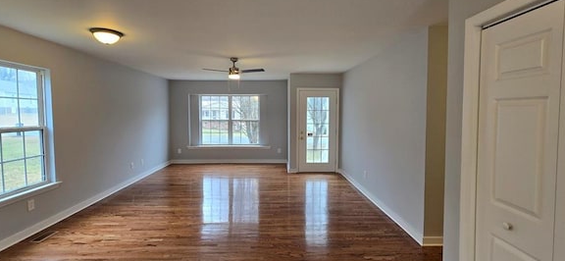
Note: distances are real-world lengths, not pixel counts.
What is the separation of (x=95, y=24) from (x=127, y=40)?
0.62m

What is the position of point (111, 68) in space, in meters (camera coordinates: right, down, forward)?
(-2.86, -1.04, 4.60)

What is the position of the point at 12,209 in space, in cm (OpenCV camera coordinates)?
(-280, 82, 282)

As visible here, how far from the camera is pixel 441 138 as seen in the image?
2870 mm

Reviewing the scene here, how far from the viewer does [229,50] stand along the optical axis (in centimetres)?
377

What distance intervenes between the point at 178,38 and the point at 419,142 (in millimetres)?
2901

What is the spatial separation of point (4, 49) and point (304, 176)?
4.98 m

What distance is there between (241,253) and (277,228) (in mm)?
684

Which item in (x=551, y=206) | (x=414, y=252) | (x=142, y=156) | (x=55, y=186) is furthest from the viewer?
(x=142, y=156)

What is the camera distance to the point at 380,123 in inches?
160

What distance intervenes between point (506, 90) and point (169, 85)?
7.18 m

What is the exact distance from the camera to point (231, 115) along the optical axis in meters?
7.53

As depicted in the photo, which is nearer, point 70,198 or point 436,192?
point 436,192

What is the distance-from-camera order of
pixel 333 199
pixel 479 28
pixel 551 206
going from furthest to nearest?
pixel 333 199
pixel 479 28
pixel 551 206

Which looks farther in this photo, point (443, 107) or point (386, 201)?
point (386, 201)

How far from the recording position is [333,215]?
375 cm

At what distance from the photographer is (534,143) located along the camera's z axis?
1.35m

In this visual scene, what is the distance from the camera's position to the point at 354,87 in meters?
5.34

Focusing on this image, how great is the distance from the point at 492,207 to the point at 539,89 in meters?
0.68

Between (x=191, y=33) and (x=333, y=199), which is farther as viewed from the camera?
(x=333, y=199)

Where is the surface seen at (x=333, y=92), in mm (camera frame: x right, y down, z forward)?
(1114, -839, 6235)

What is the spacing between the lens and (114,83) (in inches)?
185

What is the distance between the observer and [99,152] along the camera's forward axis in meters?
4.28
